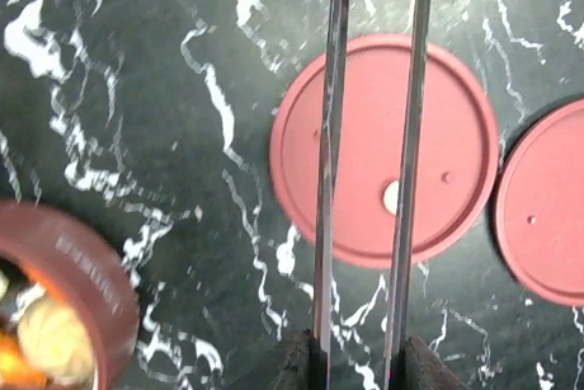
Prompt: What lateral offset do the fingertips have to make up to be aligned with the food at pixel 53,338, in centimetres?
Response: For the food at pixel 53,338: 18.4 centimetres to the left.

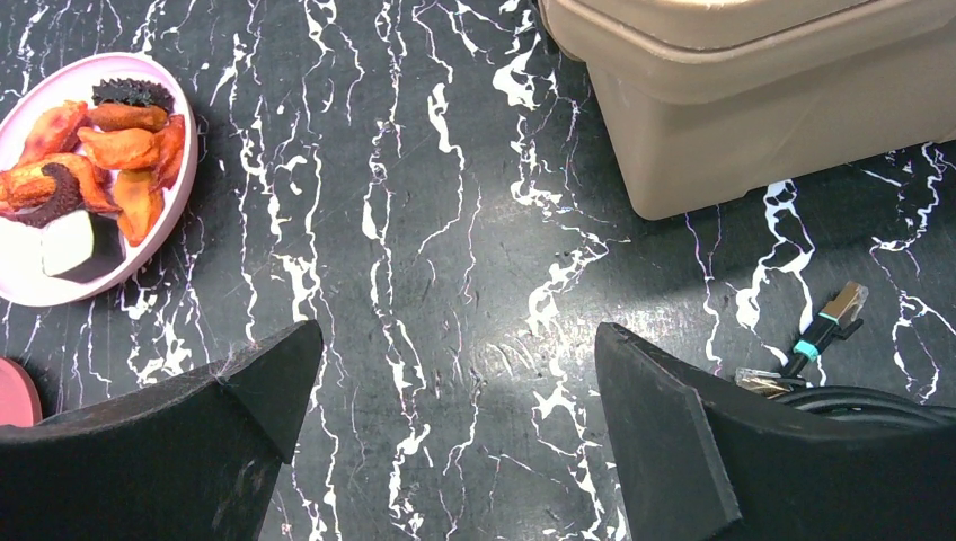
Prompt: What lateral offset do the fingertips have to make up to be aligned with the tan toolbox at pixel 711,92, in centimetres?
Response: For the tan toolbox at pixel 711,92: 6.5 centimetres to the right.

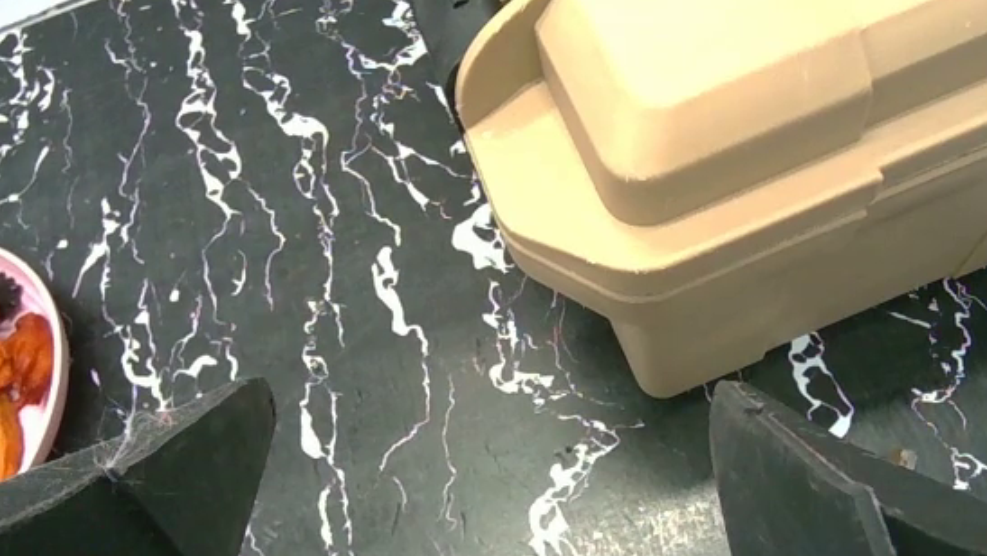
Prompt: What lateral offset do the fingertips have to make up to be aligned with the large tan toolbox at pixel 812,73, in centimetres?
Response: For the large tan toolbox at pixel 812,73: 6.9 centimetres to the right.

